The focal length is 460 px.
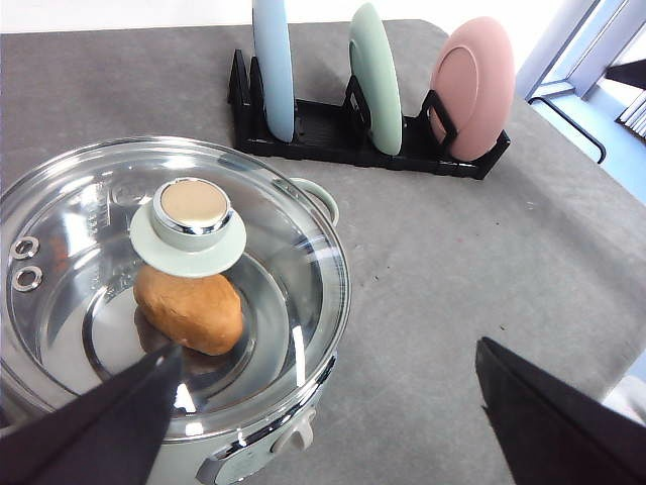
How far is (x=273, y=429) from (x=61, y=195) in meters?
0.225

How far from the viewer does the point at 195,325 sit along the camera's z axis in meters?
0.345

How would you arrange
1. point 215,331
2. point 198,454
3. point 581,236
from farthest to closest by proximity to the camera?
point 581,236 → point 215,331 → point 198,454

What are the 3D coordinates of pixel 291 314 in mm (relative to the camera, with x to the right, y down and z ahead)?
(-42, 68, 424)

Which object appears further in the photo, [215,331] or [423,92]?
[423,92]

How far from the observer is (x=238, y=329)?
365 millimetres

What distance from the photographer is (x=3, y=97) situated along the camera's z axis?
1.786ft

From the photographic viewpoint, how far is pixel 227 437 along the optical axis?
0.877 feet

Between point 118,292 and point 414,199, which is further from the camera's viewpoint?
point 414,199

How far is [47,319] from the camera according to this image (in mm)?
338

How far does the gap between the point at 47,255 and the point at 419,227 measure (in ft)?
1.462

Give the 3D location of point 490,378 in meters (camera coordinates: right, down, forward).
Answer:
(0.039, 0.034, 0.116)

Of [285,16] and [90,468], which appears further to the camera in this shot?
[285,16]

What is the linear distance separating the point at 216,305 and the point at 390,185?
39.3 cm

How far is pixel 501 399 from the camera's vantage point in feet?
0.361

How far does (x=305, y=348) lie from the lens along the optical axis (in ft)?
1.074

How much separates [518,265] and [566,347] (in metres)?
0.127

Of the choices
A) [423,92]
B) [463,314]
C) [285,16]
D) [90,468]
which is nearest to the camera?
[90,468]

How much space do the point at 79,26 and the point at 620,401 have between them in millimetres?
886

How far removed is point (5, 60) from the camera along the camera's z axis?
0.585 meters

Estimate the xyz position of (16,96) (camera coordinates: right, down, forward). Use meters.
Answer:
(-0.385, -0.175, 0.553)

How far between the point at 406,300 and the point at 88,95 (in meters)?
0.479

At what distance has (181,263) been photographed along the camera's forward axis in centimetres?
28.4
